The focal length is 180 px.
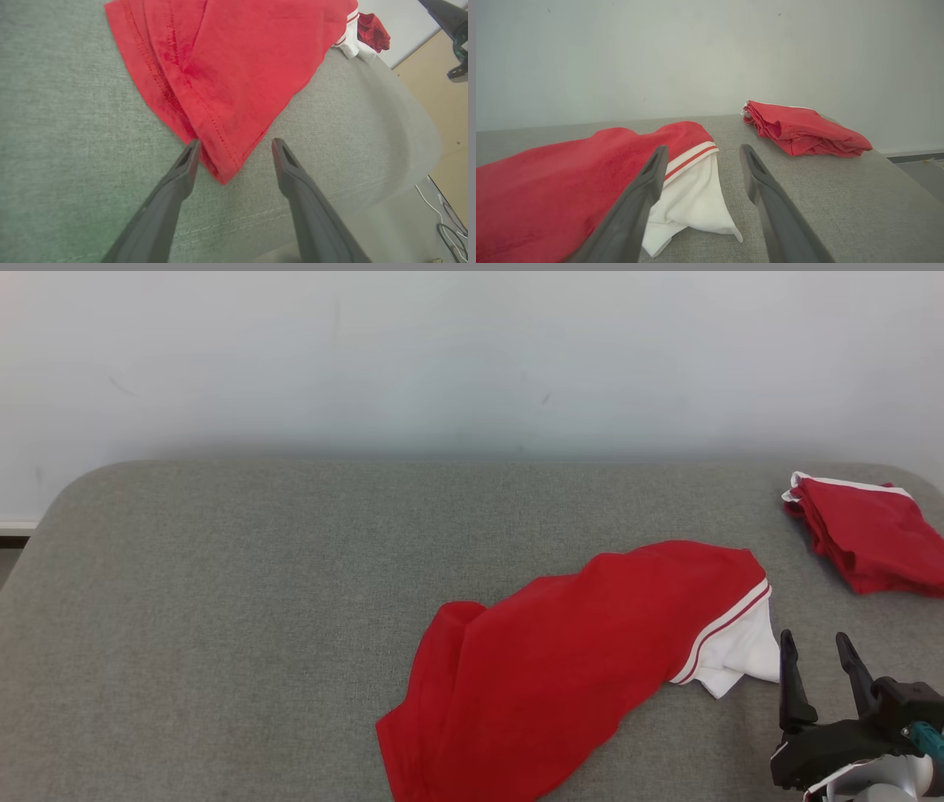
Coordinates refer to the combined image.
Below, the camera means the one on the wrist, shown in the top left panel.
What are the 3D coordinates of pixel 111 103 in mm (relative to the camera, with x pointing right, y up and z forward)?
(-78, 22, 109)

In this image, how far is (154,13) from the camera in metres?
0.128

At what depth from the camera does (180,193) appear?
80 millimetres

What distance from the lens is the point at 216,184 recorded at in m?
0.121

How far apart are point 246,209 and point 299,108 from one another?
11.2cm

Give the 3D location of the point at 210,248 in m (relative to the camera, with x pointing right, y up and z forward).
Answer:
(-0.016, -0.070, 0.111)

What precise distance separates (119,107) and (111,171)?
4.1cm

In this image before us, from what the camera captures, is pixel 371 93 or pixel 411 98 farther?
pixel 411 98

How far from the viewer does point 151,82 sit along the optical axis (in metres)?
0.126

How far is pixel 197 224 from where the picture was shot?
0.110 meters

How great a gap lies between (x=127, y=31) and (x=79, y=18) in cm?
3.2

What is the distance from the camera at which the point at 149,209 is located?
0.210 feet

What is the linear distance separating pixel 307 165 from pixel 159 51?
0.153m

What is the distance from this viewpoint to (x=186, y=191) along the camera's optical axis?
8.5cm

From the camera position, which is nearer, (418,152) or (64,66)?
(64,66)

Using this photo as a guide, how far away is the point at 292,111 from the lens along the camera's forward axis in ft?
0.568

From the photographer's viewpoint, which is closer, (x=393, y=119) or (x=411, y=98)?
(x=393, y=119)

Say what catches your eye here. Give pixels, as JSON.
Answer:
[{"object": "floor", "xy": [438, 91]}]
